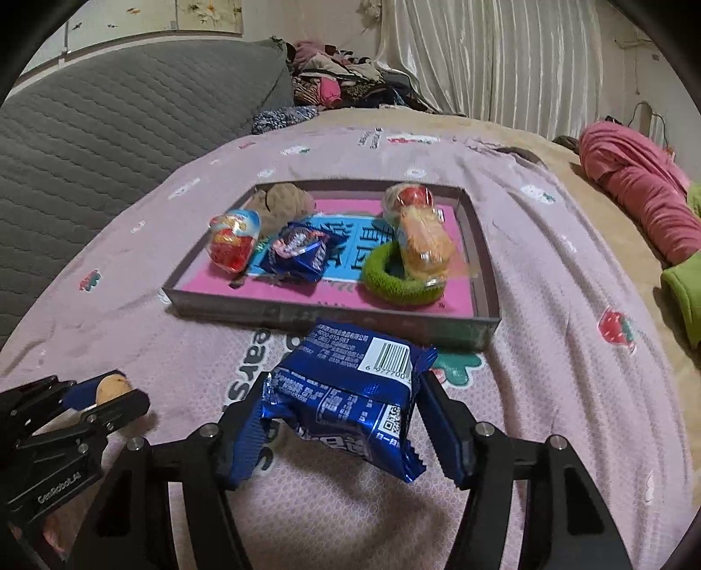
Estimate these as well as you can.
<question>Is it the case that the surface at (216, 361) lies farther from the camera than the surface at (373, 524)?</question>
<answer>yes</answer>
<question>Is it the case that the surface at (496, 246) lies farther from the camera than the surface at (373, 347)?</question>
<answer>yes</answer>
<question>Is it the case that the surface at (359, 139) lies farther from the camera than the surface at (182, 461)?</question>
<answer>yes</answer>
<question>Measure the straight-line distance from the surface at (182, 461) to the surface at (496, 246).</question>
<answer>31.3 centimetres</answer>
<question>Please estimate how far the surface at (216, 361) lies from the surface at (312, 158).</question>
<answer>45.0 centimetres</answer>
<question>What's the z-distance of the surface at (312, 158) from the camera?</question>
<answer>48.4 centimetres</answer>
